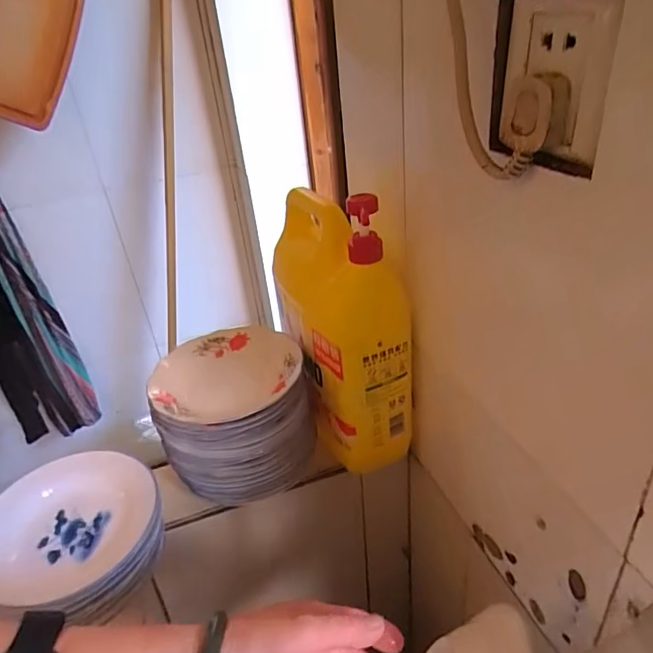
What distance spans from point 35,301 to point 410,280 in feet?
3.30

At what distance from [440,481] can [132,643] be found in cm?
41.7

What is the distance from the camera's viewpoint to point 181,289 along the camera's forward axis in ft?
4.93

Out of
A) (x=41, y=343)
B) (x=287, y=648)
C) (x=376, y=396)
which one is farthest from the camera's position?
(x=41, y=343)

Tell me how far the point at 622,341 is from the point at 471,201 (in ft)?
0.76

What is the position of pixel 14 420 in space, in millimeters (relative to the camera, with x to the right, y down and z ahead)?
(-806, 242, 1337)

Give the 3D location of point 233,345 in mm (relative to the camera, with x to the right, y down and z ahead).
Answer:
(-114, 23, 635)

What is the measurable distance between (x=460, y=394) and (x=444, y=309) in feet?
0.35

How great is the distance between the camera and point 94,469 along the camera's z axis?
563 mm

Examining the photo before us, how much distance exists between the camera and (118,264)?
4.645 ft

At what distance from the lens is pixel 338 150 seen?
1.33 m

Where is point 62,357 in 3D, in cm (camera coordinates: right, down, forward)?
(-67.2, 7.8, 131.8)

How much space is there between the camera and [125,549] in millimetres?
483

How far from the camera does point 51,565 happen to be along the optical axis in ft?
1.60

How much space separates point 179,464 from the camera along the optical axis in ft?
1.78

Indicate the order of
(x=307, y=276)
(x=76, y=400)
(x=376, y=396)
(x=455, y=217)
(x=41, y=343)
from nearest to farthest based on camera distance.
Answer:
(x=455, y=217), (x=376, y=396), (x=307, y=276), (x=41, y=343), (x=76, y=400)

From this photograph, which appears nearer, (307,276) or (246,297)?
(307,276)

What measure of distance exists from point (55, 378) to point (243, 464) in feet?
3.15

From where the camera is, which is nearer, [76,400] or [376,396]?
[376,396]

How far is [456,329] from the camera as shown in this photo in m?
0.58

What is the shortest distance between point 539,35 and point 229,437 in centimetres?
41.7

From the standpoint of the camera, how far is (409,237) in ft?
1.68
